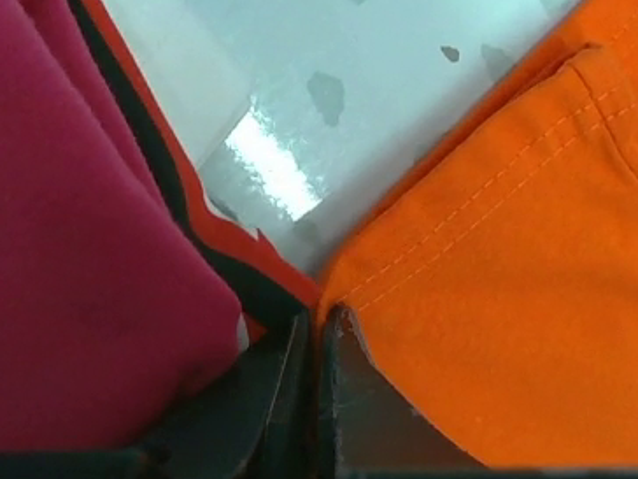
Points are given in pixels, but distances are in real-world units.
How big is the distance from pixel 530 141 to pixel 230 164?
0.07m

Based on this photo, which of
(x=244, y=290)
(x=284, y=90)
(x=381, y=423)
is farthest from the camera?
(x=284, y=90)

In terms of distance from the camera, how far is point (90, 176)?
3.22 inches

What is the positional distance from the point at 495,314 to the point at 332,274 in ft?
0.14

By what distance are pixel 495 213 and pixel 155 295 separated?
9.3 cm

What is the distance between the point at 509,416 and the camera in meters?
0.17

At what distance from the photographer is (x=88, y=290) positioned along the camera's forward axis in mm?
86

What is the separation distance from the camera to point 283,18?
5.47 inches

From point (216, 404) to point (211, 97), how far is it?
5.7 cm

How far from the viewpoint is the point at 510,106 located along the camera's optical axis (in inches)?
6.14

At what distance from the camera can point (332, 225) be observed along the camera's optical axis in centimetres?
15.4

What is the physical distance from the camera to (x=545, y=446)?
0.17m

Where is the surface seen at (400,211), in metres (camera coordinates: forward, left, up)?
(0.152, -0.018, 0.006)

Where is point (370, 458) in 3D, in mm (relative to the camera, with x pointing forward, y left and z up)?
(73, -6, -23)

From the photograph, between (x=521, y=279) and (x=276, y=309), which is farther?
(x=521, y=279)

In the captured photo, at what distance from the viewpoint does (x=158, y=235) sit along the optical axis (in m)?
0.09

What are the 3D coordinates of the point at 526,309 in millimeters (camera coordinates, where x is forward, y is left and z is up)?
(163, -50, -17)

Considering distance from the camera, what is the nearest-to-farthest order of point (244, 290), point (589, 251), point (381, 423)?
point (381, 423)
point (244, 290)
point (589, 251)

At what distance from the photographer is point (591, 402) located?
0.568 feet

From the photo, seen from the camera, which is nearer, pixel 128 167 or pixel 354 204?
pixel 128 167

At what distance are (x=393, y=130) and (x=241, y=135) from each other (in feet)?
0.11

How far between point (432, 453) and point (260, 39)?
9.4 centimetres

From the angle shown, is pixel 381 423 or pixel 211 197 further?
pixel 211 197
